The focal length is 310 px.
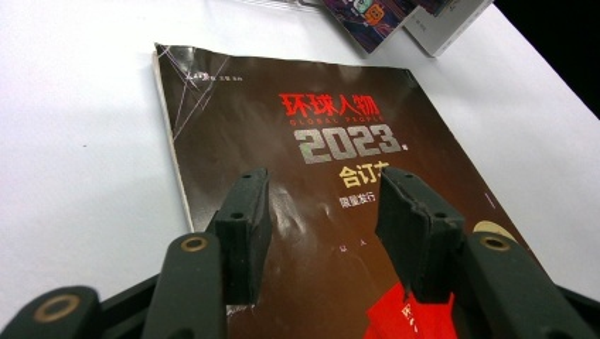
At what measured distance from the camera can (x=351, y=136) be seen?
19.9cm

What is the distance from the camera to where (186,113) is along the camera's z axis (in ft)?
0.51

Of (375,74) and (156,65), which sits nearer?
(156,65)

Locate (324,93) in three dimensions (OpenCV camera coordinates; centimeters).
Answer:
(1.8, -5.2, 20.9)

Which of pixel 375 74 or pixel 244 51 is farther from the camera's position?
pixel 375 74

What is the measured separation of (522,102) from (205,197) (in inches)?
15.09

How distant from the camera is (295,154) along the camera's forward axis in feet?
0.56

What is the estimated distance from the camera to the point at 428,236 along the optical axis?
71mm

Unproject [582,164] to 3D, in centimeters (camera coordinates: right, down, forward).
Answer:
(31.0, -0.5, 33.2)

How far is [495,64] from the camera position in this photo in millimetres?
383

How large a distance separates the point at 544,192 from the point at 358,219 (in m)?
0.21

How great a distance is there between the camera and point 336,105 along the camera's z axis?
208 millimetres

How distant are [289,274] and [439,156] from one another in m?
0.15

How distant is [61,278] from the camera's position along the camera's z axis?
4.15 inches

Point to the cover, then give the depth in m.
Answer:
(319, 127), 0.191 m

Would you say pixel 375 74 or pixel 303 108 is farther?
pixel 375 74

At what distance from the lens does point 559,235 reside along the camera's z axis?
24.4cm

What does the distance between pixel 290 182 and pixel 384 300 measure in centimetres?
7.3
